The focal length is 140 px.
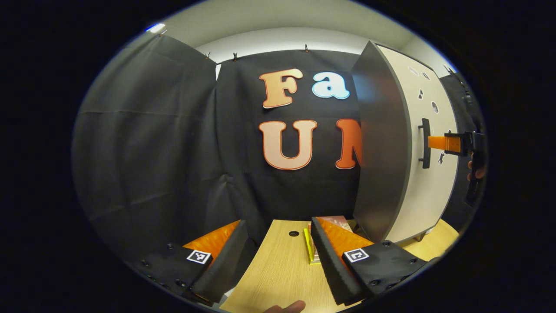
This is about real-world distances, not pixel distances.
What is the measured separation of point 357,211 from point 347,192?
0.579 ft

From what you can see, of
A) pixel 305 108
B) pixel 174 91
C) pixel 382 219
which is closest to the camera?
pixel 382 219

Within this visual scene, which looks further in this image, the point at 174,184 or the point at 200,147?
the point at 200,147

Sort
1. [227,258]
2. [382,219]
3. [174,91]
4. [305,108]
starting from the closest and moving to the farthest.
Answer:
[227,258] → [382,219] → [174,91] → [305,108]

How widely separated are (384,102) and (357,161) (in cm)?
44.0

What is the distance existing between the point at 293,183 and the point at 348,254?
737 millimetres

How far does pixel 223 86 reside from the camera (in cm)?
81.1

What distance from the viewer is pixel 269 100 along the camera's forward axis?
79.1cm

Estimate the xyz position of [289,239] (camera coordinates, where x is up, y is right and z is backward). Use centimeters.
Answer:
(-47.0, 6.5, -59.2)

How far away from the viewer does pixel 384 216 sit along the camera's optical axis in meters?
0.308

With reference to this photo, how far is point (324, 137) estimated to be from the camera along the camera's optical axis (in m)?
0.728

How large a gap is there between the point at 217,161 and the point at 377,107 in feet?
2.814

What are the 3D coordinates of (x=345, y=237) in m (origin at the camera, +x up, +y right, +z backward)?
(-0.079, 0.060, -0.092)

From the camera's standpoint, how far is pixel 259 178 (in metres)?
0.854

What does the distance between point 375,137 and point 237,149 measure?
74.3 centimetres

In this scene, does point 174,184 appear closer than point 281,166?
Yes

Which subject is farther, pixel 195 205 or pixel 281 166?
pixel 281 166

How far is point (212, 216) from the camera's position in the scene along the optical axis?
683mm

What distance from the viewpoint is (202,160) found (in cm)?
68.4

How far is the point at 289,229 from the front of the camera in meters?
0.691

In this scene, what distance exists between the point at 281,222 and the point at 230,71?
124.3 cm

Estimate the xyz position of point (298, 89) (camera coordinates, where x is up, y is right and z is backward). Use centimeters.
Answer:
(47.9, 13.3, -75.4)

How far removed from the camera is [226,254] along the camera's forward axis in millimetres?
74
